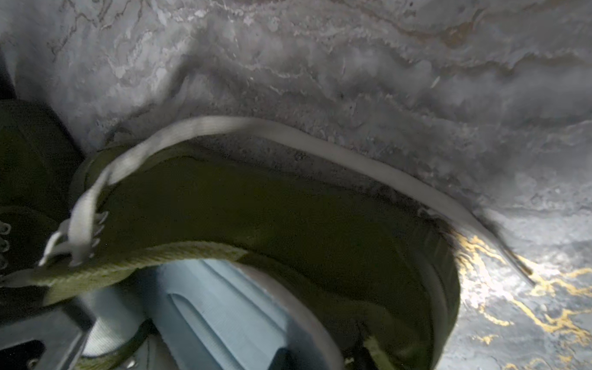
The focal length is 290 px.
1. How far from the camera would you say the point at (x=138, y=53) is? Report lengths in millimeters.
202 millimetres
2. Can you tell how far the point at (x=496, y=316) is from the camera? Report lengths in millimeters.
120 millimetres
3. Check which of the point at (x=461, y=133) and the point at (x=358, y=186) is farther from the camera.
the point at (x=358, y=186)
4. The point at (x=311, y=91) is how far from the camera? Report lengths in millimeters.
142 millimetres
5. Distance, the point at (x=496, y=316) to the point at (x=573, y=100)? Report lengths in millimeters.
87 millimetres
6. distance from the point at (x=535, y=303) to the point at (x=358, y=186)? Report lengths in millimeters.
88 millimetres
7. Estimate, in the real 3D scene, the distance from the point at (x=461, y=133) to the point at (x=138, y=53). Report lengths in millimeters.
198 millimetres
